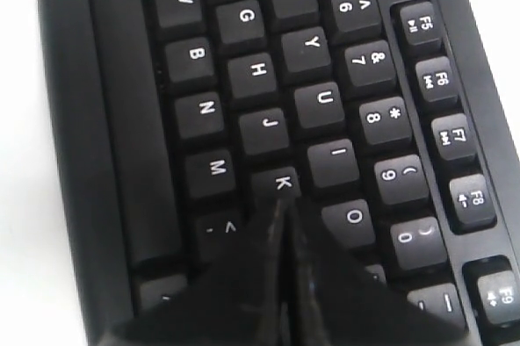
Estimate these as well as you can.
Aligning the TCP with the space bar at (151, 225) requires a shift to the left.
